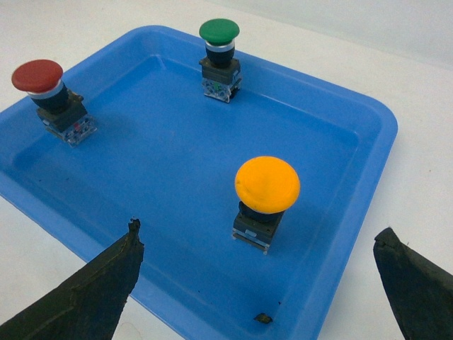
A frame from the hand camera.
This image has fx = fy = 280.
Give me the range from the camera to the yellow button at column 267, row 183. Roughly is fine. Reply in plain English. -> Along the camera's viewing axis, the yellow button at column 267, row 183 is 16 centimeters out.
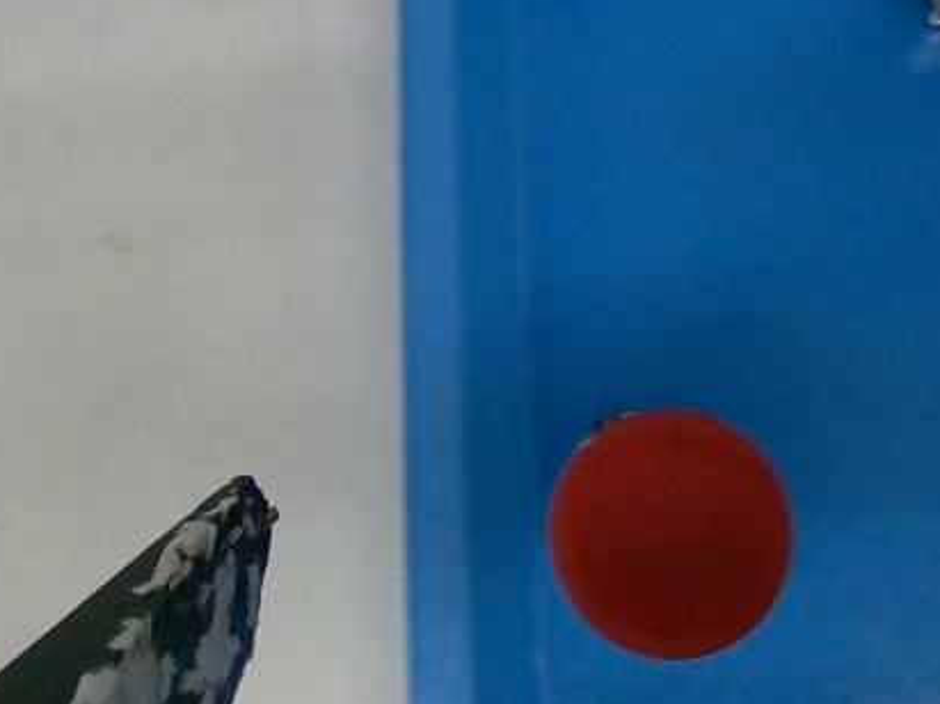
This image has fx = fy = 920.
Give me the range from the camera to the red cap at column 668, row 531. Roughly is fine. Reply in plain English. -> Along the camera's viewing axis, the red cap at column 668, row 531 is 14 centimeters out.
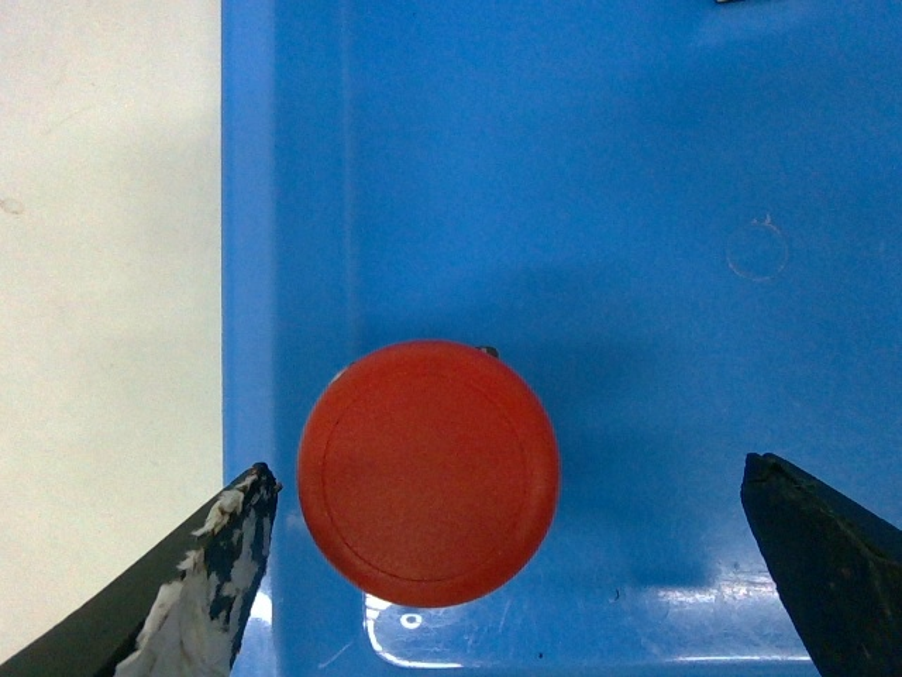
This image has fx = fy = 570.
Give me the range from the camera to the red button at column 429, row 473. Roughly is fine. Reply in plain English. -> Along the camera's viewing axis, the red button at column 429, row 473 is 8 centimeters out.
